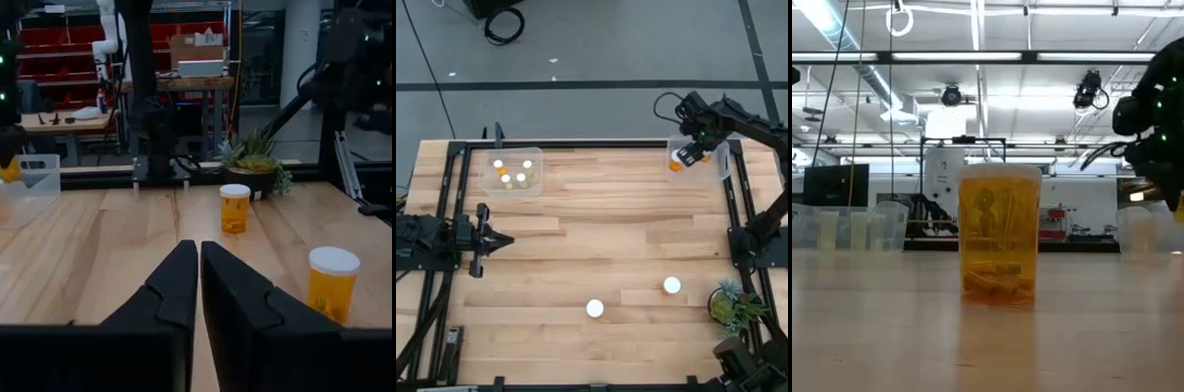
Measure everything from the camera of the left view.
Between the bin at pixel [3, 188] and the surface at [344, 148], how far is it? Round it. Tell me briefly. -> ~0.64 meters
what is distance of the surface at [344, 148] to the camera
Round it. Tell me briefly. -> 0.72 meters, roughly.
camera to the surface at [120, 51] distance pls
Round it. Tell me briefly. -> Close to 2.22 meters.
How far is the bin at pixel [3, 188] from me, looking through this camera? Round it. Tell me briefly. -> I'd estimate 0.55 meters.
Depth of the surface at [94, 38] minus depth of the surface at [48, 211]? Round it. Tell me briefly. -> Something like 2.78 meters.
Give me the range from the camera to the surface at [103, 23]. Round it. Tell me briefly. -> 2.18 meters from the camera.
